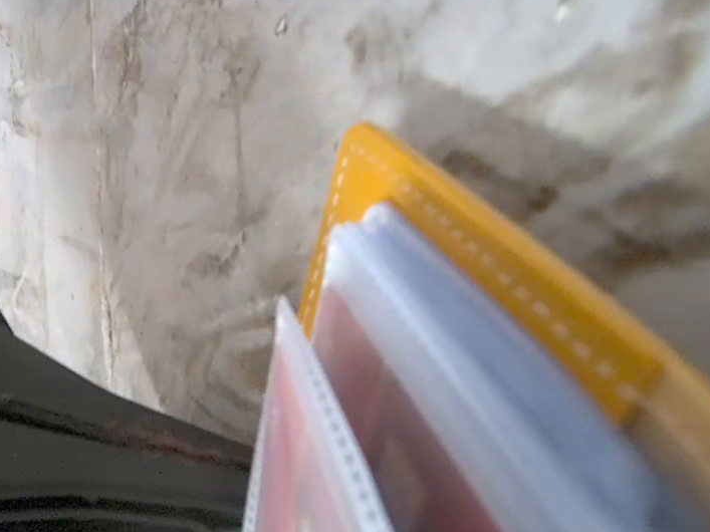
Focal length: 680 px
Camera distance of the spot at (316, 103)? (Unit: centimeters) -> I'd estimate 12.3 centimeters.
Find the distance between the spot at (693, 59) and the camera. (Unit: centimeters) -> Its depth is about 7.5 centimeters.
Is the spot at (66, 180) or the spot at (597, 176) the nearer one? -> The nearer one is the spot at (597, 176).
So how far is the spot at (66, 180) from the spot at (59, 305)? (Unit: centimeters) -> It comes to 4.7 centimeters.
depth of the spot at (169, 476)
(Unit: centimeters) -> Maybe 10.1 centimeters.
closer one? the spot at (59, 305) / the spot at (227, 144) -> The spot at (227, 144) is closest.
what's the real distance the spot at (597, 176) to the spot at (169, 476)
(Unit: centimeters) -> About 7.0 centimeters.
